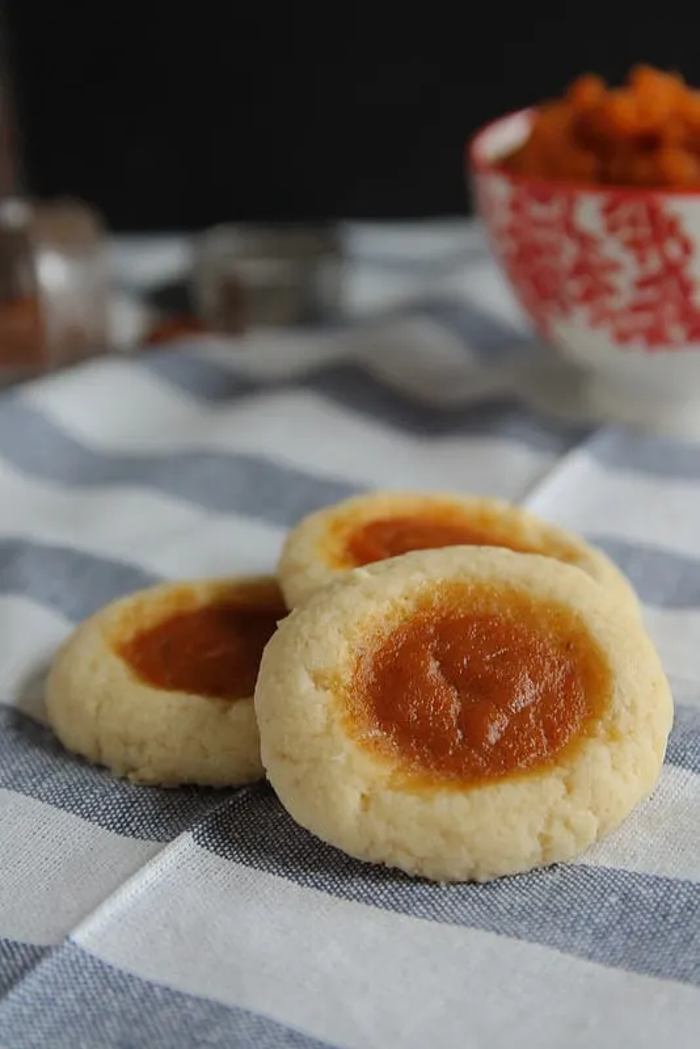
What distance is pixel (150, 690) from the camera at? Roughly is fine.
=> Depth: 11 inches.
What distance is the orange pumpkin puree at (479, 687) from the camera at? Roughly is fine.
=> Depth: 10 inches.
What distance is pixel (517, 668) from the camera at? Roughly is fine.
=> Depth: 10 inches.
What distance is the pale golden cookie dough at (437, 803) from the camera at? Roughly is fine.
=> Depth: 10 inches.
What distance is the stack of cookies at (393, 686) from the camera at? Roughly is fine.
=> Depth: 10 inches.
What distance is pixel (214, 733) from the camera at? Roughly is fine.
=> Depth: 11 inches.
